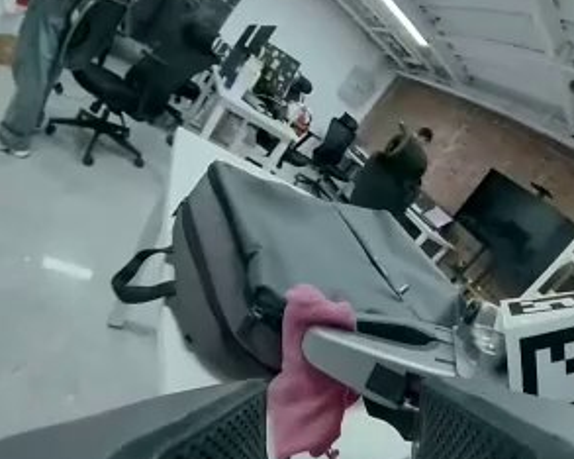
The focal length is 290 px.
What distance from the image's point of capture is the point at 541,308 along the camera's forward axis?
0.13 m

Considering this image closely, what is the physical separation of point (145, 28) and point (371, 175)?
498.8cm

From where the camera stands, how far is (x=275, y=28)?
1.94m

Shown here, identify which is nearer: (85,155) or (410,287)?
(410,287)

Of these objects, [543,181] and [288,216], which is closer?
[288,216]

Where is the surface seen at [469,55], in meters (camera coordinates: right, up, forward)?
(2.438, 2.478, 3.303)

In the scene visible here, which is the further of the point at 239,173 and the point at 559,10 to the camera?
the point at 559,10

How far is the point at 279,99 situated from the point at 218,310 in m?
1.87

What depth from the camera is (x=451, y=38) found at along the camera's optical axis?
3.17 meters

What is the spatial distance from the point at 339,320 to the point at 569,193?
3571mm

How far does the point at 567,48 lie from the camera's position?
5.395 ft

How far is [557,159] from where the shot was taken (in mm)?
2446

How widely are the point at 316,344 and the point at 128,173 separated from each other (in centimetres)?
211.6

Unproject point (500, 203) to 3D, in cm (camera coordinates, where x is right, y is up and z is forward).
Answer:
(214.7, 28.5, 252.2)

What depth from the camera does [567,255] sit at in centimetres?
169.9

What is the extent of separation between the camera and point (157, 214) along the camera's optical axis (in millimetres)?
886

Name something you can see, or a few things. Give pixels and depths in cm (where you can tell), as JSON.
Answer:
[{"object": "cloth", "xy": [308, 373], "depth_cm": 19.7}, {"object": "person", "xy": [57, 2]}]

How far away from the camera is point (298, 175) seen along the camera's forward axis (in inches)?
168.15
